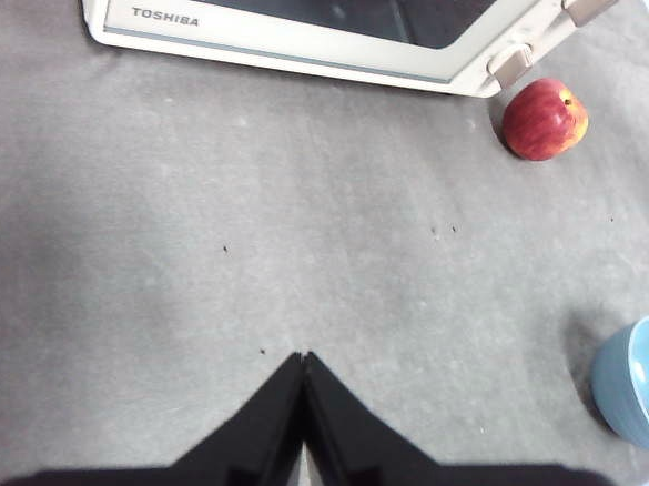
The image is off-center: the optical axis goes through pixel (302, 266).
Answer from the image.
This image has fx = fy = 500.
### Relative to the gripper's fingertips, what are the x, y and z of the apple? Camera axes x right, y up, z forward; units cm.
(22.9, 16.2, 34.7)

